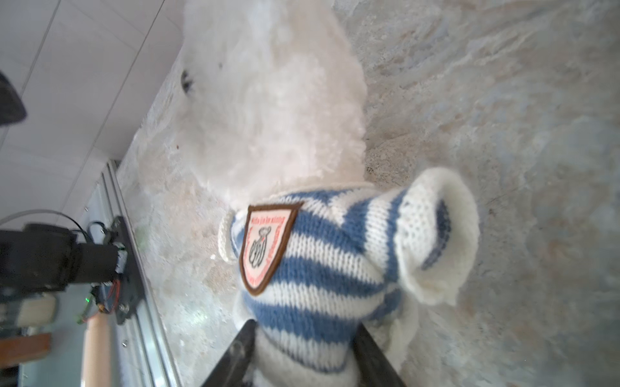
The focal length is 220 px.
- Measure the chest badge at (265,247) to pixel (62,367), straight line. Answer in inches. Number only.
= 26.4
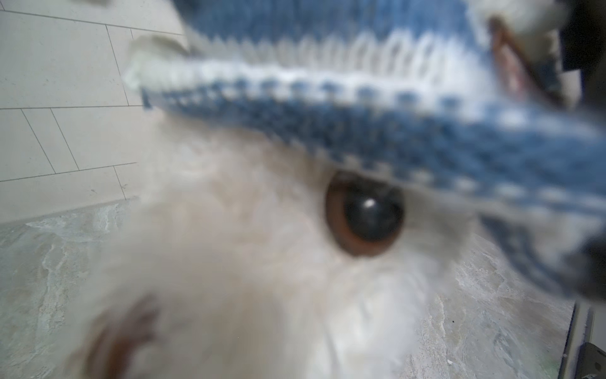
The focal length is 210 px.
- Measure pixel (509,336) to pixel (92,31), straight line. Answer in inches. Number only.
= 34.7
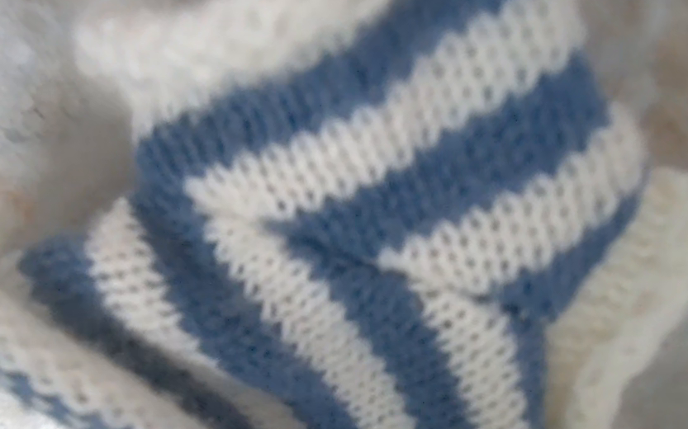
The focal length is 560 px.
- Measure pixel (669,100) to pixel (23,219), straight line. Answer in inches. Number only.
= 3.8
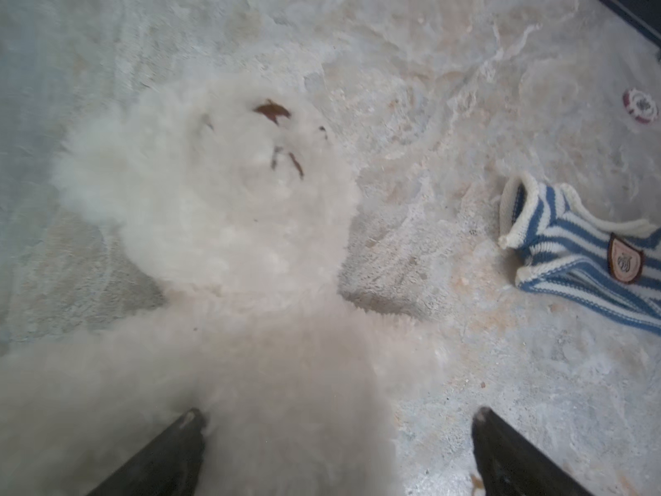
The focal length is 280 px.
- Measure pixel (555,222) to pixel (21,306), straight line. Answer in inches. Number only.
= 14.3
